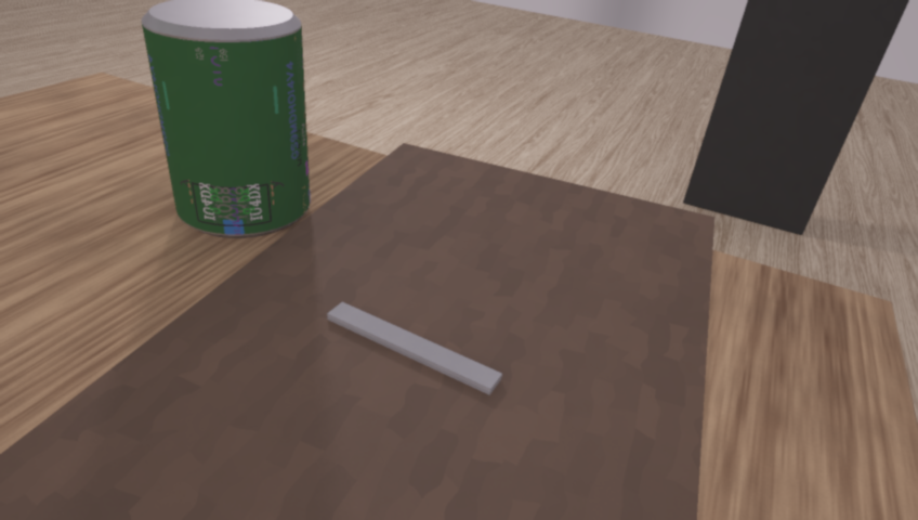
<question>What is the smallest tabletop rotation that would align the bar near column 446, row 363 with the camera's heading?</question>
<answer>64°</answer>
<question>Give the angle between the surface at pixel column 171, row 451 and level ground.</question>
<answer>0°</answer>
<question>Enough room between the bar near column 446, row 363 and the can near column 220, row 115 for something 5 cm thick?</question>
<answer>yes</answer>
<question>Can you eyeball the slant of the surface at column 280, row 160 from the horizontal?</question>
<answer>90°</answer>
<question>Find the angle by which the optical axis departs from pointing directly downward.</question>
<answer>57°</answer>
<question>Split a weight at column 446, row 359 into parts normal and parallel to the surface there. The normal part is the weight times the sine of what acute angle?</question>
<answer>90°</answer>
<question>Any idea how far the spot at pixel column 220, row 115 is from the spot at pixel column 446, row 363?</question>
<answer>16 cm</answer>
